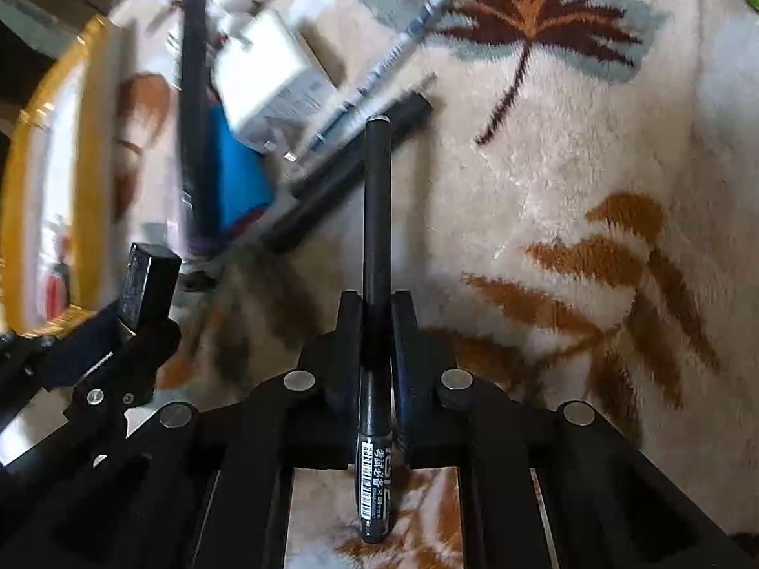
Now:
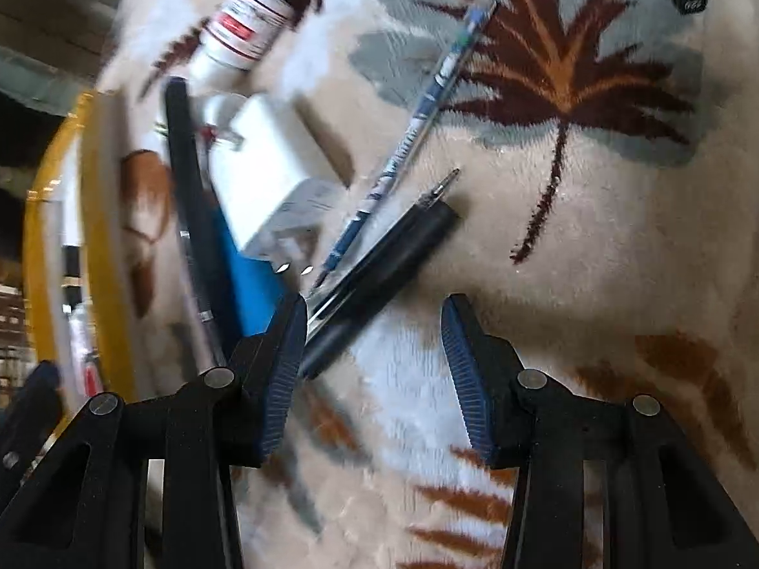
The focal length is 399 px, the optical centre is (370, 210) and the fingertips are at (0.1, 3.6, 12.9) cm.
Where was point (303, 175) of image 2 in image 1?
[303, 66]
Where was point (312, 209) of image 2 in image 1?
[304, 102]
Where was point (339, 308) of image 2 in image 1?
[315, 188]
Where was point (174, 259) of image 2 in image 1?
[163, 163]
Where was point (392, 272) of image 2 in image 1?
[369, 155]
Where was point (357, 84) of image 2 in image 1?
[358, 10]
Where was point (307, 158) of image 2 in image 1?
[306, 59]
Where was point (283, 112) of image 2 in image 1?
[289, 29]
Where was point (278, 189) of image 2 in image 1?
[279, 76]
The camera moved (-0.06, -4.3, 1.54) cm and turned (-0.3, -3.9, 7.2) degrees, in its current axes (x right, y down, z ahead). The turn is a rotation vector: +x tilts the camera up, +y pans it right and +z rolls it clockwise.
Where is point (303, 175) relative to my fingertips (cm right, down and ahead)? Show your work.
In image 1: (303, 66)
Lens distortion: too large to triangulate
Estimated depth ≈ 13.6 cm
Right of the camera = (x − centre x) × depth / focal length = (303 − 370) × 13.6 / 399 = -2.3 cm
Down from the camera = (y − centre y) × depth / focal length = (175 − 210) × 13.6 / 399 = -1.2 cm
From the fingertips = (right, down, depth) − fingertips = (-2.3, -1.2, 13.6) − (0.1, 3.6, 12.9) = (-2.4, -4.8, 0.7) cm
Would the fingertips close on that exact spot? no
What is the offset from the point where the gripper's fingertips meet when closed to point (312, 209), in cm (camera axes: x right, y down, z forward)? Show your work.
In image 1: (304, 102)
Lens distortion: small
Corrected for the turn = (304, 102) rotated by (0.3, 3.9, -7.2) degrees = (319, 108)
Parallax in y = 108 − 209 = -101 px
Pixels from centre = 108 − 210 = -102 px
Depth = (focal length × move down − pixels from centre × move ahead) / parallax = (399 × (-4.3) − (-102) × 1.54) / (-101) = (-1715.7 − (-157.08)) / (-101) = -1558.62 / (-101) = 15.4 cm
Right of the camera = (x − centre x) × depth / focal length = (312 − 370) × 15.4 / 399 = -2.2 cm
Down from the camera = (y − centre y) × depth / focal length = (209 − 210) × 15.4 / 399 = 0.0 cm
From the fingertips = (right, down, depth) − fingertips = (-2.2, 0.0, 15.4) − (0.1, 3.6, 12.9) = (-2.3, -3.6, 2.5) cm
Would the fingertips close on that exact spot? no
